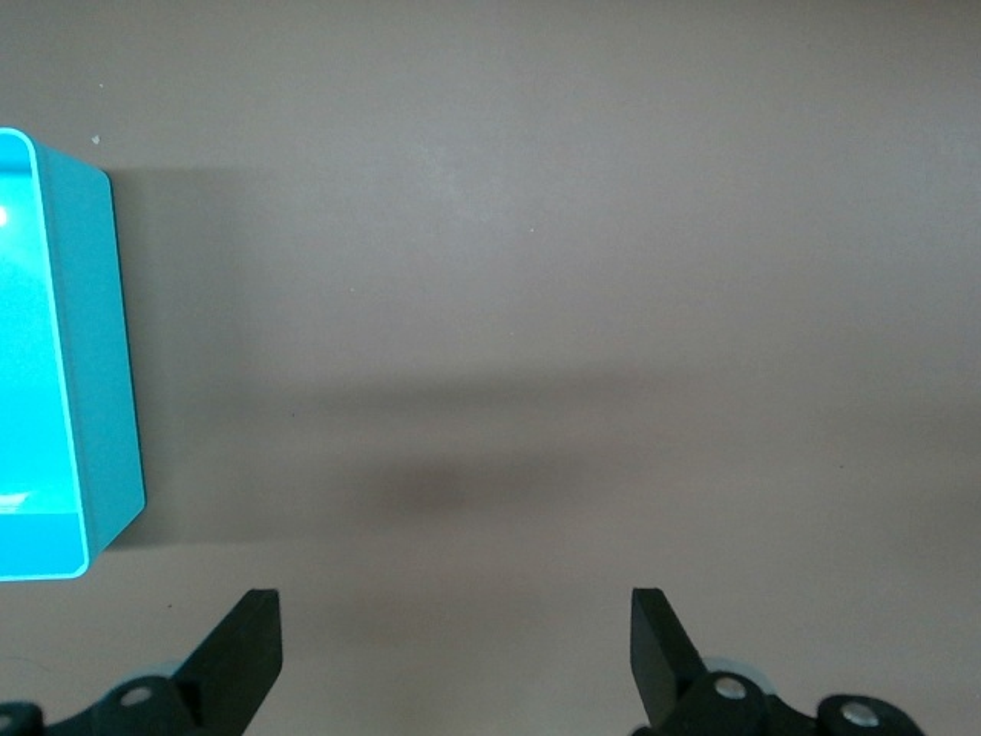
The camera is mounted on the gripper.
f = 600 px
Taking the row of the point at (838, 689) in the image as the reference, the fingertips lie above it.
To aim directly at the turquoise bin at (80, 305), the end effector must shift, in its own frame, up.
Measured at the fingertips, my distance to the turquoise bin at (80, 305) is 17 in.
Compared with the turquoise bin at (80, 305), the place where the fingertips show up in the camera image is lower.
